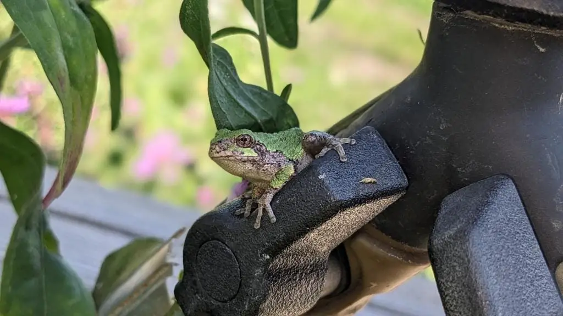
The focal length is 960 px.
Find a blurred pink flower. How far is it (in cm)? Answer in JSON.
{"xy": [161, 157], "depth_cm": 63.2}
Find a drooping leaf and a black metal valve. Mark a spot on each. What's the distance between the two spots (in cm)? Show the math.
Drooping leaf: pixel (135, 278), depth ≈ 27.3 cm
Black metal valve: pixel (290, 240), depth ≈ 21.4 cm
Offset across the image ≈ 4.6 cm
Depth offset = 27.3 − 21.4 = 5.9 cm
Total distance = √(offset across the image² + depth offset²) = √(4.6² + 5.9²) = 7.5 cm
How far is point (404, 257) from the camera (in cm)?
22.9
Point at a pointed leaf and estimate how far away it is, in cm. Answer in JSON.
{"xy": [243, 100], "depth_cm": 22.9}
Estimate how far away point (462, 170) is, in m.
0.21
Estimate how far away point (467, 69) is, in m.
0.21
